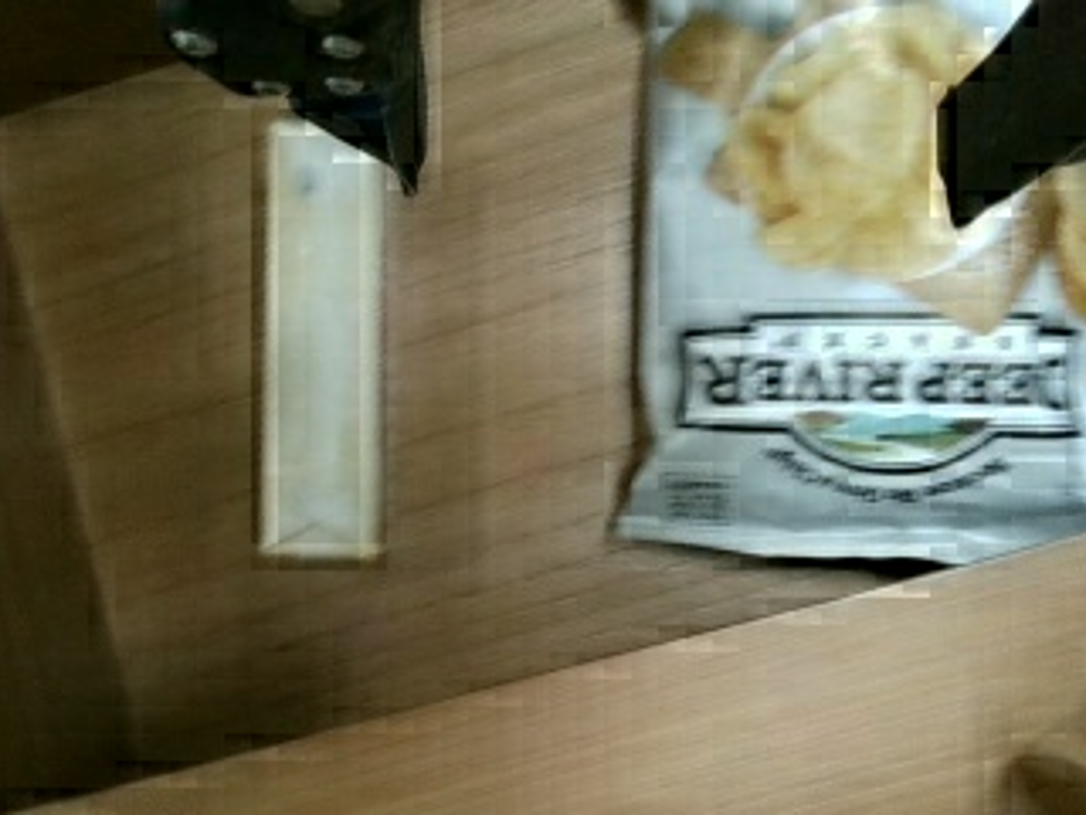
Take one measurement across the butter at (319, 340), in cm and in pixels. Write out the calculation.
Actual size ≈ 3.2 cm
Endpoints: (264, 339), (382, 343)
Size in the image = sqrt((382 - 264)^2 + (343 - 339)^2) = 118 px
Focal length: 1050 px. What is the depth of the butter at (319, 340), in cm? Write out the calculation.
Distance = focal length * actual size / size in the image = 1050 * 3.2 / 118 = 28.5 cm
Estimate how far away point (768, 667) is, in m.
0.201
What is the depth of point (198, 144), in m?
0.322
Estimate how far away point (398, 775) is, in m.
0.203
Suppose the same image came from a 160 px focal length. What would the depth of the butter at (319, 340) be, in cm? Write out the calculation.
Distance = focal length * actual size / size in the image = 160 * 3.2 / 118 = 4.3 cm
